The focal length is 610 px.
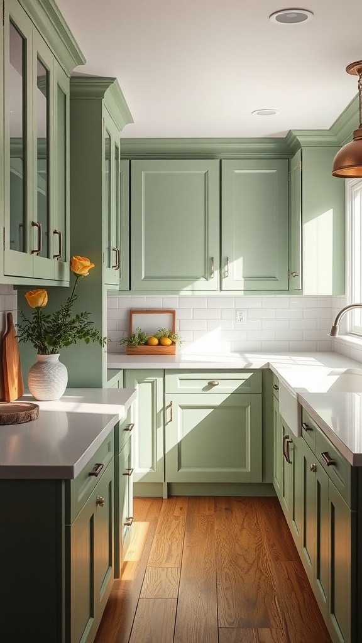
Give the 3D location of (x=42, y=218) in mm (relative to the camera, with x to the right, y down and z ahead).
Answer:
(-547, -408, 2393)

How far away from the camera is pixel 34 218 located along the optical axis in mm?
2262

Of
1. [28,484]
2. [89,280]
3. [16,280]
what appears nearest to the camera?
[28,484]

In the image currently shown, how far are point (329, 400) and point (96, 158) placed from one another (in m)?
1.62

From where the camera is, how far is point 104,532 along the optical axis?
94.1 inches

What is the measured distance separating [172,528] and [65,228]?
6.26ft

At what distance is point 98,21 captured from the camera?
242 centimetres

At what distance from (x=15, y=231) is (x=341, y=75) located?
188cm

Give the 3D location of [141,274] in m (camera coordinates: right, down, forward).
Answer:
(-0.28, -0.33, 4.26)

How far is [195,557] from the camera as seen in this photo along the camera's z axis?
10.5 ft

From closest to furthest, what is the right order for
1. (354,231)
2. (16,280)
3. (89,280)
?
(16,280), (89,280), (354,231)

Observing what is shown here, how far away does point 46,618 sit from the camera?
1725 millimetres

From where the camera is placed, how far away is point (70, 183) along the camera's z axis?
9.97ft

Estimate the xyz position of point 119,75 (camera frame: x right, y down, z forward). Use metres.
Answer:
(-0.31, -1.22, 3.01)

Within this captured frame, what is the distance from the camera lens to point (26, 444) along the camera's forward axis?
193 centimetres

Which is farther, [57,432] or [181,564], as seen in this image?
[181,564]

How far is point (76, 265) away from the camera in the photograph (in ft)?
9.23

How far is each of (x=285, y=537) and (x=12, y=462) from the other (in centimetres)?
220

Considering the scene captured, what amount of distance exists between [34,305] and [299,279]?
6.74 feet

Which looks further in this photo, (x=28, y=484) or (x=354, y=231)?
(x=354, y=231)

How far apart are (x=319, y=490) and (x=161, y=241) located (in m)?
2.34

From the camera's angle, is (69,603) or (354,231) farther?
(354,231)

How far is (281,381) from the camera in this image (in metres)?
3.37
